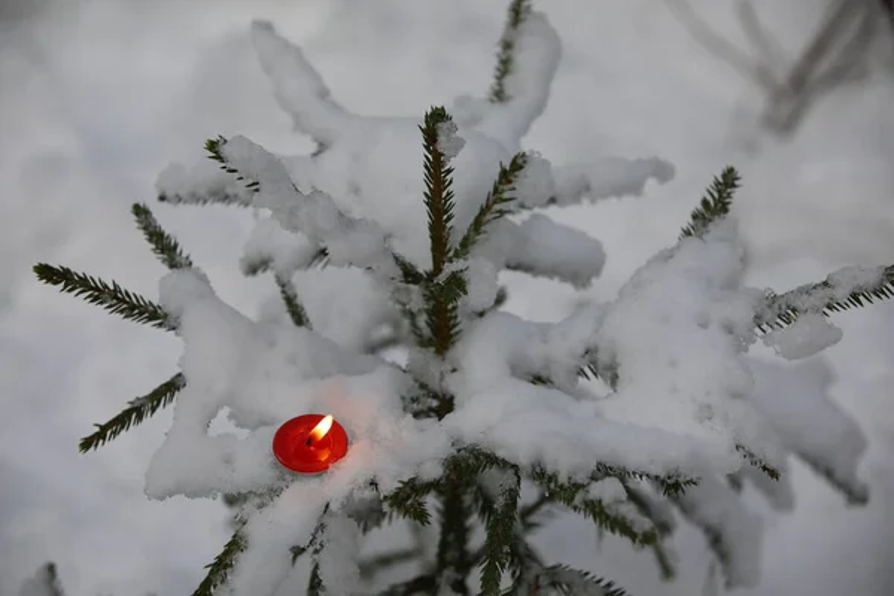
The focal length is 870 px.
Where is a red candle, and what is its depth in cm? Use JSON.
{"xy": [310, 443], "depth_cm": 45.6}
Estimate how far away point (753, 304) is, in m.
0.472
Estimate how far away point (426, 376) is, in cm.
56.5
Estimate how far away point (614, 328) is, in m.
0.494
